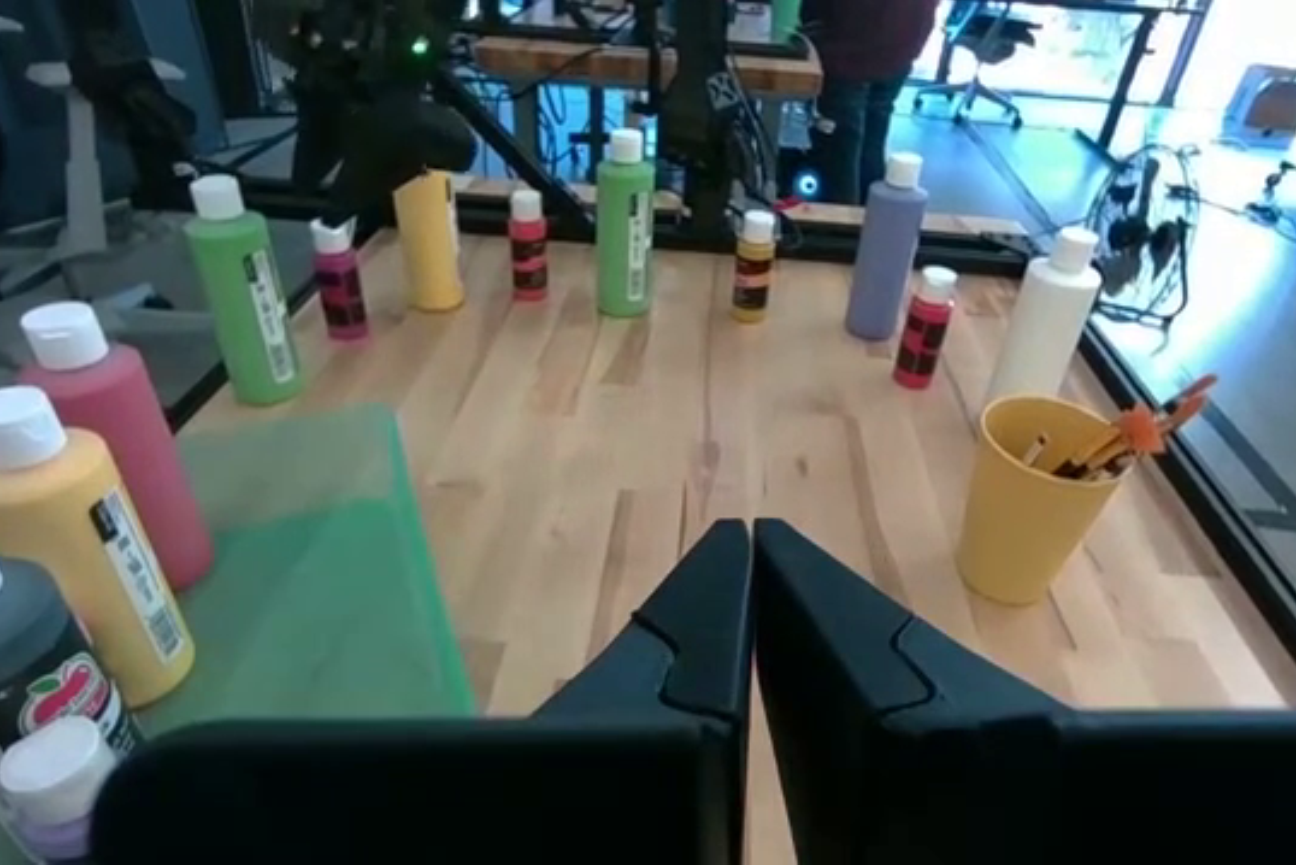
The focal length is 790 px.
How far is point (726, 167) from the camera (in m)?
0.818
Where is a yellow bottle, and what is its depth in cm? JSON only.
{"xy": [39, 487], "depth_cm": 30.2}
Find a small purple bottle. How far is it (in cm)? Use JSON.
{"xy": [897, 198], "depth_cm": 65.6}
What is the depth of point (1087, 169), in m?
3.903
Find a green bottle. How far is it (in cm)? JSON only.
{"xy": [227, 230], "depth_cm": 50.9}
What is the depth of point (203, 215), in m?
0.508
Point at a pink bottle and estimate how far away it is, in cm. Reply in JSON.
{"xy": [95, 379], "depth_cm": 36.0}
